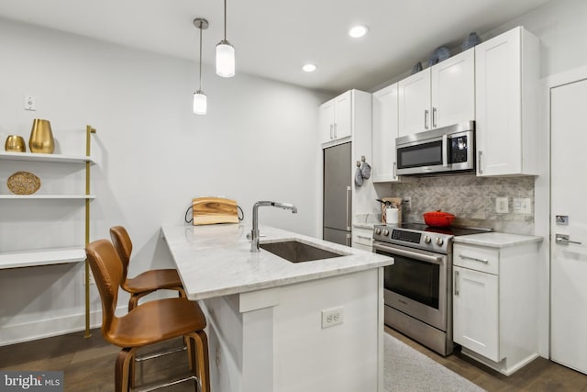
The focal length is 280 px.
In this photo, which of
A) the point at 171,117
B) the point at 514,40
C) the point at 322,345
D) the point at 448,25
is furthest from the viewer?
the point at 171,117

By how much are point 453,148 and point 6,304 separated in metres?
4.05

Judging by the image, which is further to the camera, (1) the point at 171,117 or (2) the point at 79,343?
(1) the point at 171,117

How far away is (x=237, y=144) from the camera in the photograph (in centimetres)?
329

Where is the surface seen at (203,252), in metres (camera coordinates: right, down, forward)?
(-0.50, 0.32, 1.55)

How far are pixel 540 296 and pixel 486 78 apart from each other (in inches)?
68.2

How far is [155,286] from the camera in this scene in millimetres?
1864

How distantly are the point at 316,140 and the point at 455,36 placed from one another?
1866 millimetres

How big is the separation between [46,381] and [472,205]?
140 inches

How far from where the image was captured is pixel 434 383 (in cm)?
183

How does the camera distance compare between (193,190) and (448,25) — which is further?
(193,190)

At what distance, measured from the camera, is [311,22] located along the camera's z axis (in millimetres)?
2361

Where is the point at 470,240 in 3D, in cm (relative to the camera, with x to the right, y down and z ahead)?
(131, 32, 204)

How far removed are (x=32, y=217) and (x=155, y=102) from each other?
1.50 metres

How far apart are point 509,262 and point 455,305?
20.0 inches

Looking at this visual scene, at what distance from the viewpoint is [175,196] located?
9.69 ft

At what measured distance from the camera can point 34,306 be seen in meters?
2.43

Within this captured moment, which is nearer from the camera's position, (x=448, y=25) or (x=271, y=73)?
(x=448, y=25)

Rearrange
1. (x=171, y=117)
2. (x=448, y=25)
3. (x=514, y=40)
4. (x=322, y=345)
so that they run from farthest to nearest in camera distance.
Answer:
(x=171, y=117)
(x=448, y=25)
(x=514, y=40)
(x=322, y=345)

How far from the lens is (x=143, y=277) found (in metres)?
2.03

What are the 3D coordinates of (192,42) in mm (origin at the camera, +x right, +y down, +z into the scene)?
(-975, -1473, 2674)

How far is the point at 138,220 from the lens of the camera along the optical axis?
2.79 m

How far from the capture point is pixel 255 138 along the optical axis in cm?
340
